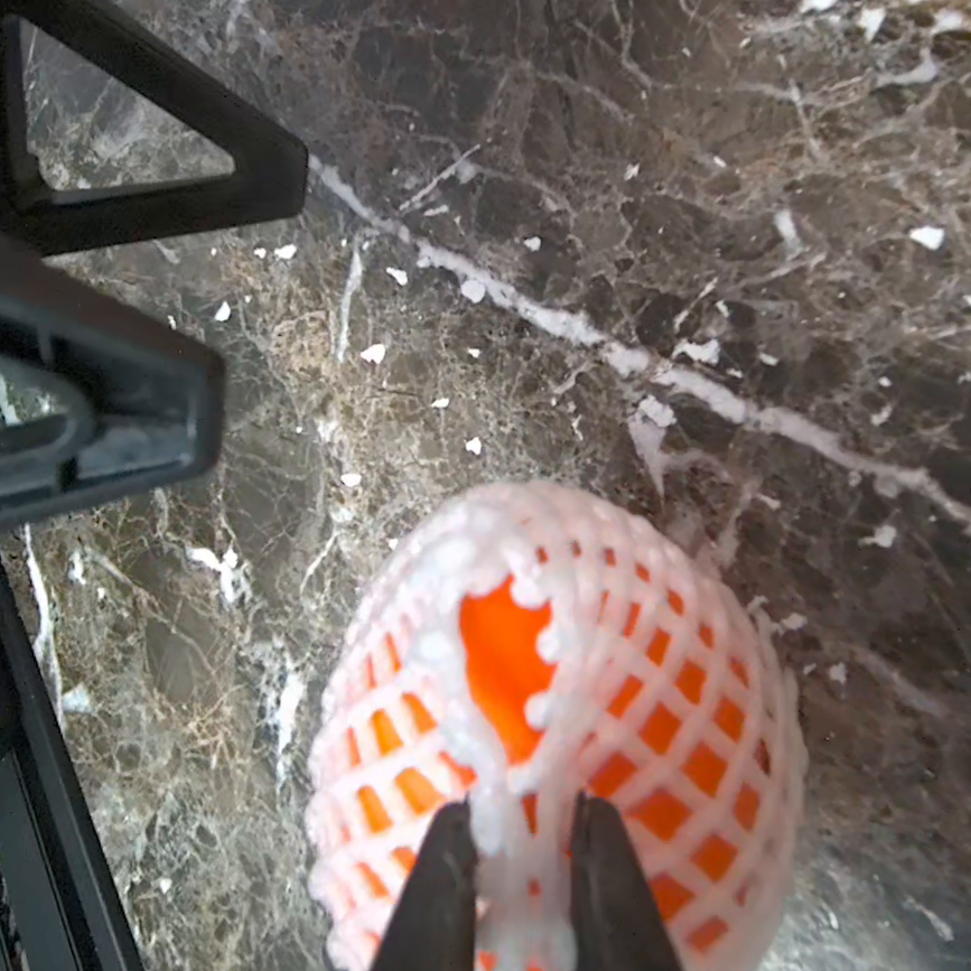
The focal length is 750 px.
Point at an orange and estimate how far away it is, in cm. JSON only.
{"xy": [498, 668], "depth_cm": 10.0}
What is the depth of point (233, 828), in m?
0.213
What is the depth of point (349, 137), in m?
0.247
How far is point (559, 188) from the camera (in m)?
0.205
